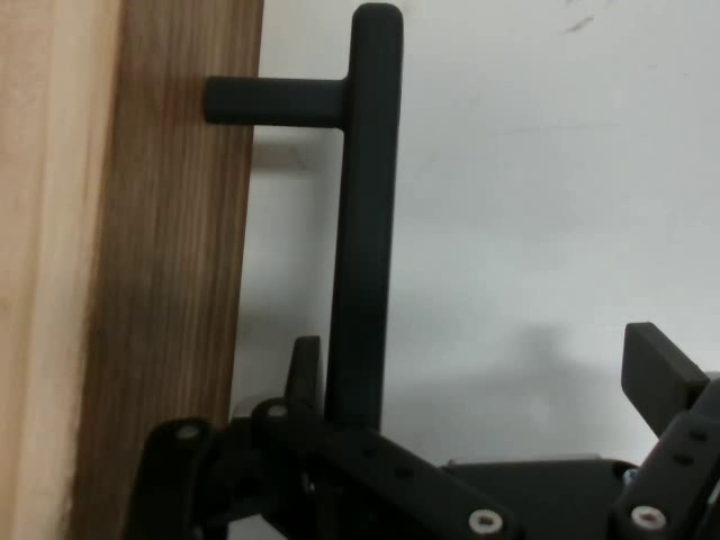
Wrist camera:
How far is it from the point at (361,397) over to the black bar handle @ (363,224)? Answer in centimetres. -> 4.4cm
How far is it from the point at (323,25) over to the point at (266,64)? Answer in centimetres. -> 2.6cm
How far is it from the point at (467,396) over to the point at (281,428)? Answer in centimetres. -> 11.7cm
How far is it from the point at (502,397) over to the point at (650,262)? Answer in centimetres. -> 6.8cm
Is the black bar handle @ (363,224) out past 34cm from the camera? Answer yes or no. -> no
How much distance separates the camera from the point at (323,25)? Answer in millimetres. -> 258mm
